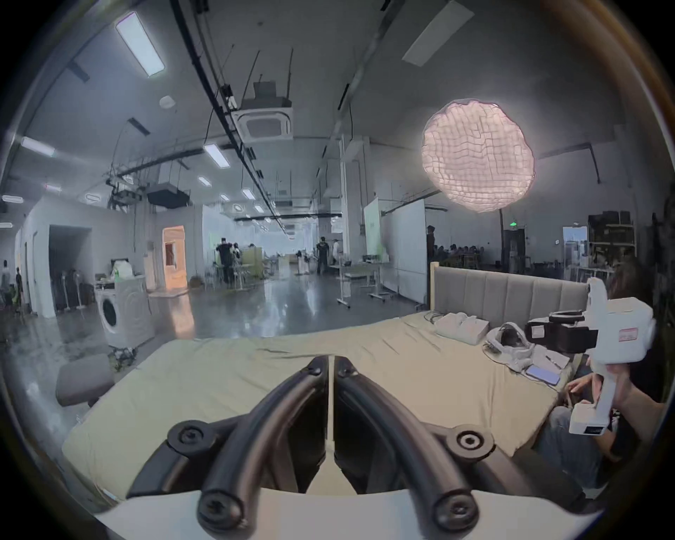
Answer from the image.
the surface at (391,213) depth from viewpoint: 13.7 ft
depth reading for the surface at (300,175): 25.1 ft
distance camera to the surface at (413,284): 11.3 ft
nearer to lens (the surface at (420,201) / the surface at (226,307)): the surface at (420,201)
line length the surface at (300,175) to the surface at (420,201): 20.4 ft
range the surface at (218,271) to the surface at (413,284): 20.0 ft
